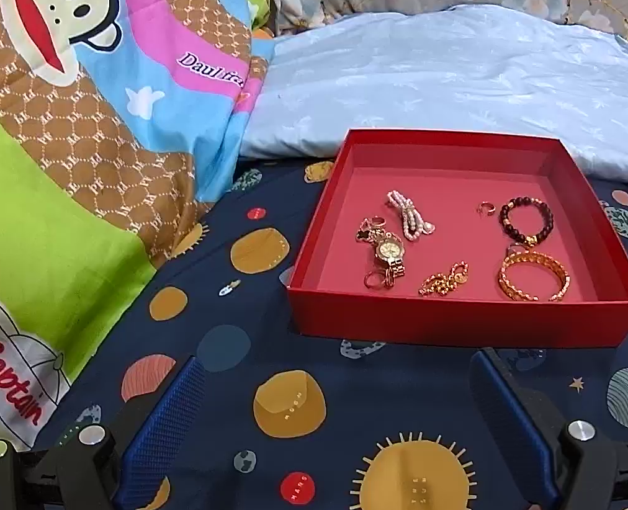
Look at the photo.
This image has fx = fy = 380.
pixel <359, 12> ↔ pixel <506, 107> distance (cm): 77.9
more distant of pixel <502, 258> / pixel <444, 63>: pixel <444, 63>
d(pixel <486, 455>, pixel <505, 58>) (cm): 75.6
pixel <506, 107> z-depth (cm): 44.6
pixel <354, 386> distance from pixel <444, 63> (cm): 62.7
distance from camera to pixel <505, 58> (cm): 64.2
